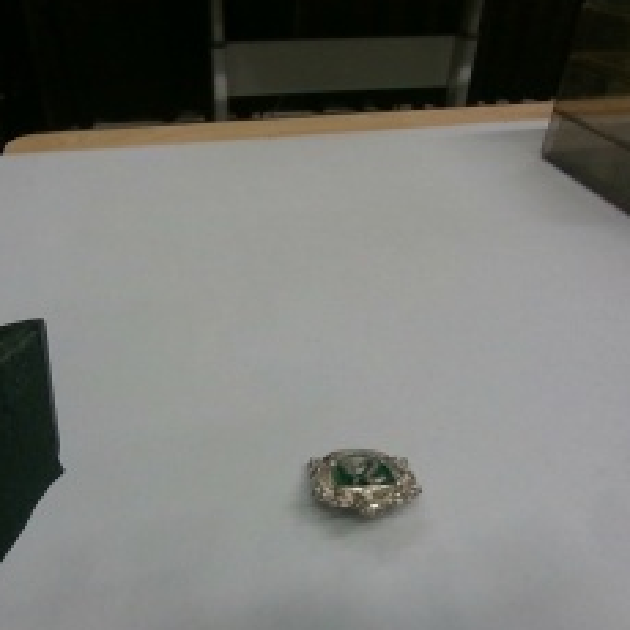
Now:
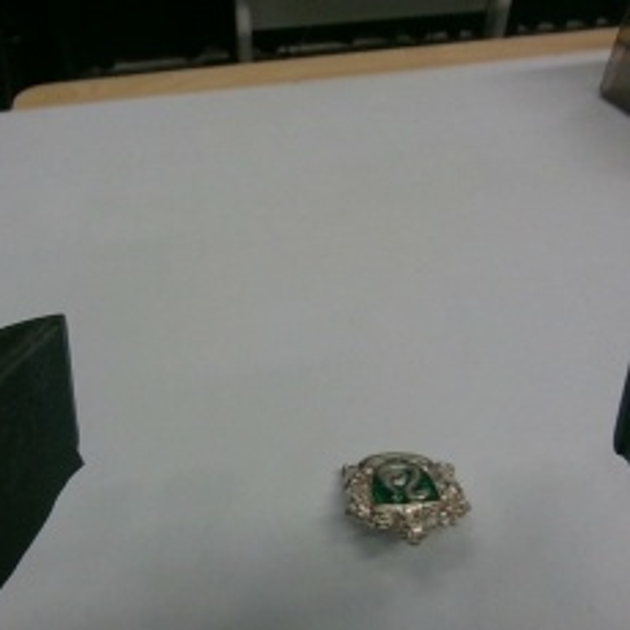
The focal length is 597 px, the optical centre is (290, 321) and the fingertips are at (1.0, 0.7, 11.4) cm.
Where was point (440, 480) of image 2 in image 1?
[396, 470]
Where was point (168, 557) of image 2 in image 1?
[146, 545]
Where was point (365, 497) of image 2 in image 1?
[329, 481]
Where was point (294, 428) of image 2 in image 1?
[265, 430]
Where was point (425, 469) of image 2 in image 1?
[383, 461]
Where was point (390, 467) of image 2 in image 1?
[351, 459]
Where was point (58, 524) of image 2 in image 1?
[36, 530]
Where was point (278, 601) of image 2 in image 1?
[249, 575]
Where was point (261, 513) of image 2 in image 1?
[234, 501]
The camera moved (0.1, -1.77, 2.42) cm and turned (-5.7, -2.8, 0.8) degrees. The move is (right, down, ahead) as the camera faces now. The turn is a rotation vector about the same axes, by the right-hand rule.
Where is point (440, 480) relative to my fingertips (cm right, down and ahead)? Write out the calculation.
Match in image 1: (396, 470)
Lens distortion: small
Without the rotation = (396, 470) rotated by (5.7, 2.8, -0.8) degrees = (426, 408)
Disparity in y = 408 - 480 = -72 px
Pixels from centre = 408 - 321 = 87 px
Depth = (focal length * move down - pixels from centre * move ahead) / disparity = (597 * (-1.77) - 87 * 2.42) / (-72) = (-1056.69 - 210.54) / (-72) = -1267.23 / (-72) = 17.6 cm
Right of the camera = (x - centre x) * depth / focal length = (440 - 290) * 17.6 / 597 = 4.4 cm
Down from the camera = (y - centre y) * depth / focal length = (480 - 321) * 17.6 / 597 = 4.7 cm
From the fingertips = (right, down, depth) - fingertips = (4.4, 4.7, 17.6) - (1.0, 0.7, 11.4) = (3.4, 4.0, 6.2) cm
Would closing now pinch that exact spot? no
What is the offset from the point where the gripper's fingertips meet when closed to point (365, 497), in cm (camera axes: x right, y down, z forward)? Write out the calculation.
Match in image 1: (329, 481)
Lens distortion: small
Without the rotation = (329, 481) rotated by (5.7, 2.8, -0.8) degrees = (359, 419)
Disparity in y = 419 - 497 = -78 px
Pixels from centre = 419 - 321 = 98 px
Depth = (focal length * move down - pixels from centre * move ahead) / disparity = (597 * (-1.77) - 98 * 2.42) / (-78) = (-1056.69 - 237.16) / (-78) = -1293.85 / (-78) = 16.6 cm
Right of the camera = (x - centre x) * depth / focal length = (365 - 290) * 16.6 / 597 = 2.1 cm
Down from the camera = (y - centre y) * depth / focal length = (497 - 321) * 16.6 / 597 = 4.9 cm
From the fingertips = (right, down, depth) - fingertips = (2.1, 4.9, 16.6) - (1.0, 0.7, 11.4) = (1.1, 4.2, 5.2) cm
Would closing now pinch that exact spot? no
